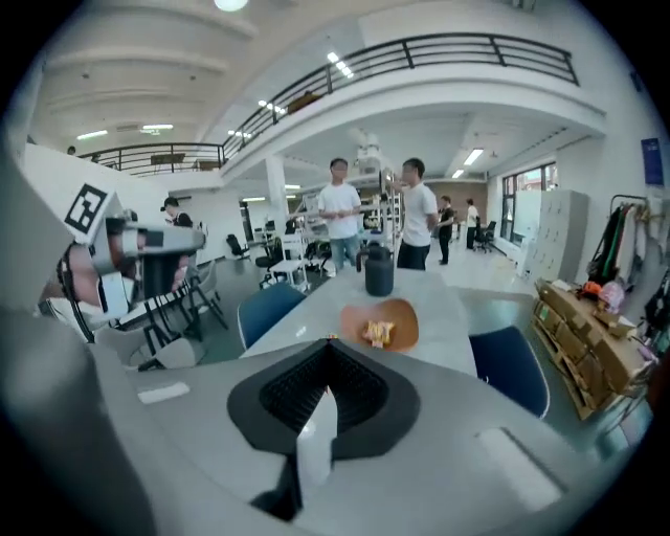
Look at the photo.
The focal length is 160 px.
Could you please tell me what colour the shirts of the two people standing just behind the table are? Their shirts are white.
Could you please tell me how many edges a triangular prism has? A triangular prism has nine edges.
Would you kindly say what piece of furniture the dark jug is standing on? The dark jug is standing on the table.
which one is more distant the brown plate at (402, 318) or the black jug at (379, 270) the black jug
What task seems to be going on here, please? It looks as though a gripper is being moved towards the small wrapped items in the brown dish on the table.
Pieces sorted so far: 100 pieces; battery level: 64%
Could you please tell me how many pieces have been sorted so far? So far, 100 pieces have been sorted.
